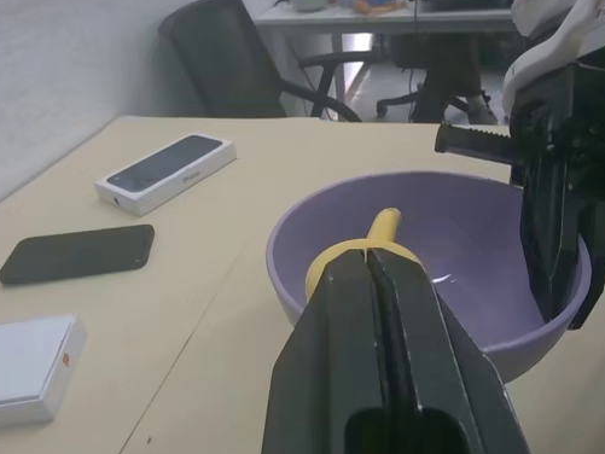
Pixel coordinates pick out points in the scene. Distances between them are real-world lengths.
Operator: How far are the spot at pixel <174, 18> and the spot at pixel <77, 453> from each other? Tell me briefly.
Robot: Close to 0.81 meters.
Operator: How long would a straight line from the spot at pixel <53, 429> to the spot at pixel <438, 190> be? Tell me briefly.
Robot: About 0.31 meters apart.
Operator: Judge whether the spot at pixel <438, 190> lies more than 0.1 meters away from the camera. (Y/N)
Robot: Y
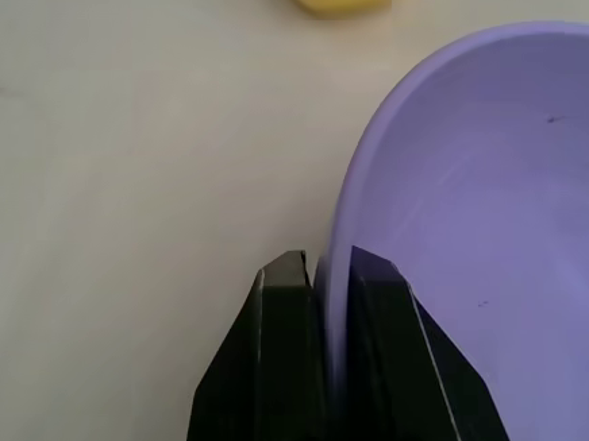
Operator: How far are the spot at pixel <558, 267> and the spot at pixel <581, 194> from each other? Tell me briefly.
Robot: Close to 0.02 meters.
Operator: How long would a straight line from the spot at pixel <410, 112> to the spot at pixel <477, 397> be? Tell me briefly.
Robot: About 0.05 meters apart.
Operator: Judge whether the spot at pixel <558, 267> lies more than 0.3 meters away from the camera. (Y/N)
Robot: N
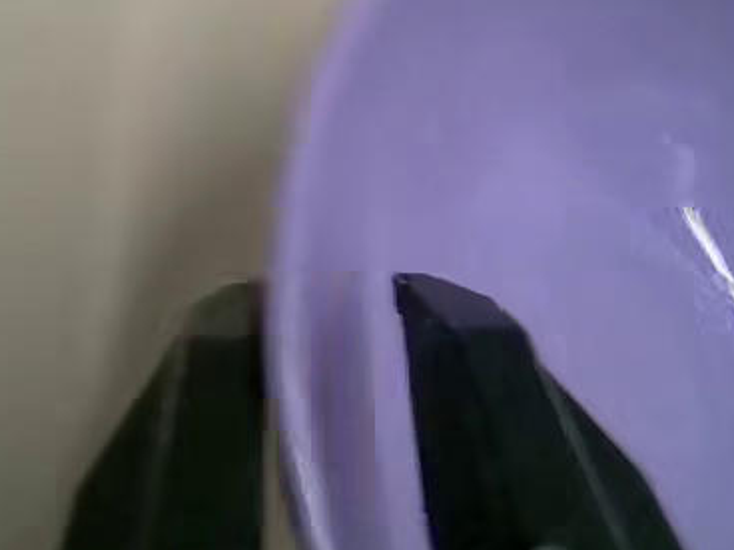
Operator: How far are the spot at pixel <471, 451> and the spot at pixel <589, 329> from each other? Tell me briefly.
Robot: Close to 0.07 meters.
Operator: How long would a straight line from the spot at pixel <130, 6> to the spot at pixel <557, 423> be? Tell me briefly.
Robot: About 0.10 meters apart.
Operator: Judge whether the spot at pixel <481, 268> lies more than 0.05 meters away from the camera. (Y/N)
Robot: Y
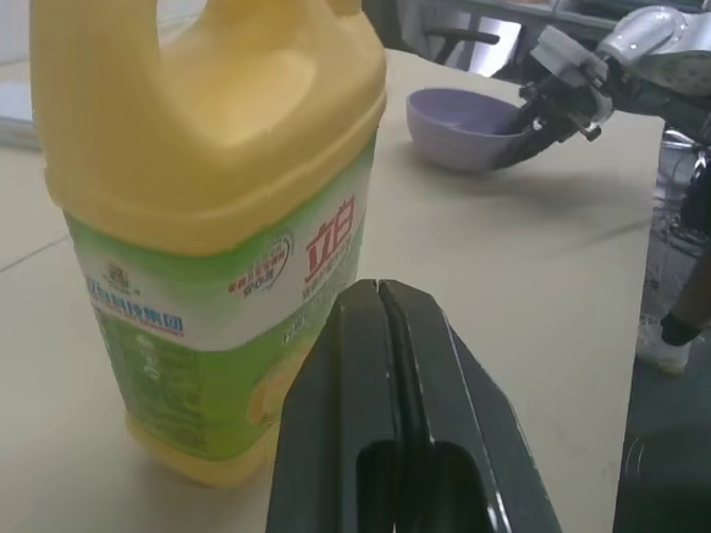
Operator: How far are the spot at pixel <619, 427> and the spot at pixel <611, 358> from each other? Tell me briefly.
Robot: Close to 0.05 meters.
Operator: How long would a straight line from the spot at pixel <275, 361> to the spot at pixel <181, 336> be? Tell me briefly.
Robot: About 0.04 meters apart.
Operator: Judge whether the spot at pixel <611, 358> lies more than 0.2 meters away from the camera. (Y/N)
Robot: Y
